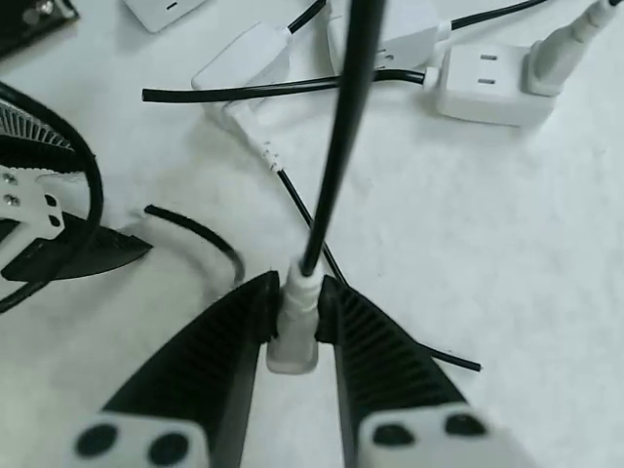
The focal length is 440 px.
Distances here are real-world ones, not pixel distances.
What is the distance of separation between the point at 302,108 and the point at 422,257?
98 millimetres

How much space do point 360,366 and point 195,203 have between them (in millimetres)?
161

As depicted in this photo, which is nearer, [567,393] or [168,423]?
[168,423]

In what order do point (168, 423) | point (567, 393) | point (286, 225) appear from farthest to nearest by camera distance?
point (286, 225), point (567, 393), point (168, 423)

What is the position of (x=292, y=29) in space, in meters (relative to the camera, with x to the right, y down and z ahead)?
(-0.008, -0.105, 0.237)

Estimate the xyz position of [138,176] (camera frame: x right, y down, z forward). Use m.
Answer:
(-0.094, -0.028, 0.250)

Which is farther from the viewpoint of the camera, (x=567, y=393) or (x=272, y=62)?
(x=272, y=62)

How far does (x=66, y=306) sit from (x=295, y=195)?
136mm

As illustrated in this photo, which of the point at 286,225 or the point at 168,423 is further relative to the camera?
the point at 286,225

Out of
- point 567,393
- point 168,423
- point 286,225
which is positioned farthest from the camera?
point 286,225

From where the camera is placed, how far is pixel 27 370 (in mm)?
229

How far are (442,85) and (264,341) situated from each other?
0.468 feet

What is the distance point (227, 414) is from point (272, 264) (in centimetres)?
13.1

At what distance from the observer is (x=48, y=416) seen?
0.219 meters

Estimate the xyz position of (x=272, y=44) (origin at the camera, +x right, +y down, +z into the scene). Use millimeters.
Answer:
(-17, -89, 216)

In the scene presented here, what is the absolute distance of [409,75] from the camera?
0.686 ft

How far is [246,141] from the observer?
0.233m

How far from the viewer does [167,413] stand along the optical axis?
0.079m

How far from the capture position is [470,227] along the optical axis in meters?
0.197

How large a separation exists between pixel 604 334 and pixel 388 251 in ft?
0.295

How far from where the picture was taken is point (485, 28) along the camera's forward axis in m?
0.221

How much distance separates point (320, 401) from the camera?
191mm

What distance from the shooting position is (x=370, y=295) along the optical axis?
198 millimetres
